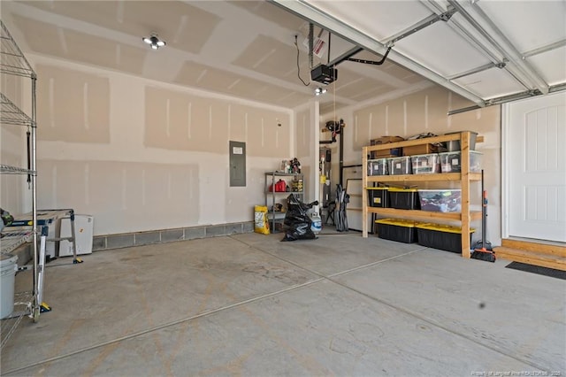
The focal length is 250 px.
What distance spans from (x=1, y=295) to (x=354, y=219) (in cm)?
554

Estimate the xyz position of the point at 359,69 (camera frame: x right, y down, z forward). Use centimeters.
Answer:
(125, -194, 413)

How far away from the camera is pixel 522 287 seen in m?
2.61

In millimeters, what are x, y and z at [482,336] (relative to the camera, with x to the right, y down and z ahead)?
(1397, 1037, 1773)

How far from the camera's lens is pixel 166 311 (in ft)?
7.05

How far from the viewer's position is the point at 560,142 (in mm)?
3453

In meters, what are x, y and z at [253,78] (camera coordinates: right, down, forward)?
(-0.53, -1.97, 4.54)

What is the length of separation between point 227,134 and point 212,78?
1.25 metres

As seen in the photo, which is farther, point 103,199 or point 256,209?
point 256,209

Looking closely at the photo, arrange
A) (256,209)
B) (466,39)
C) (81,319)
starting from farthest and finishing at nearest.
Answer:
(256,209) > (466,39) > (81,319)

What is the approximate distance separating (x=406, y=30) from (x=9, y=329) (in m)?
4.03

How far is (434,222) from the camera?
181 inches

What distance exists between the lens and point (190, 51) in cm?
362

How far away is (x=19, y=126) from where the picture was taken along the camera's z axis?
345cm

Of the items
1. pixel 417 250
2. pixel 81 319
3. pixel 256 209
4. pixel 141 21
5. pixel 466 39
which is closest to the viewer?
pixel 81 319

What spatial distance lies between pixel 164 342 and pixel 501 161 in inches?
194

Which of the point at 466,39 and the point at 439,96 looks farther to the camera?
the point at 439,96

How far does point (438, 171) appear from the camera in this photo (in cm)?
411

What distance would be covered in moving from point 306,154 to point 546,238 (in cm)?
434

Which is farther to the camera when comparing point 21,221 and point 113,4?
point 113,4

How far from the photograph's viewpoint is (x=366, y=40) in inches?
95.2

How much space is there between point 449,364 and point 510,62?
10.2ft

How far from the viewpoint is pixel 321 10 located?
2.04m
